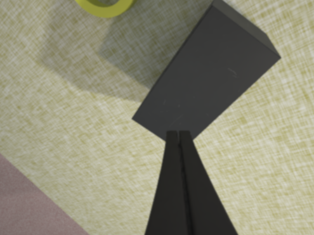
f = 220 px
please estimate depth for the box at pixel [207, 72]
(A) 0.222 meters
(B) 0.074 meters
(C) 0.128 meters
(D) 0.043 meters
(A)
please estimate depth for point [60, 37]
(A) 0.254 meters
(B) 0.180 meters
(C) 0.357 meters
(C)
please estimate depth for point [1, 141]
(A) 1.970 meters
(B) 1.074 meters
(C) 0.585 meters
(C)
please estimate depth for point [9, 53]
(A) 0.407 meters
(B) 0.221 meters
(A)
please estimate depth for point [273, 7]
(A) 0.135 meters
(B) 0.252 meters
(B)
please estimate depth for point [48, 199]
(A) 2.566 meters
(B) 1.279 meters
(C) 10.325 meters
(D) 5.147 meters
(A)
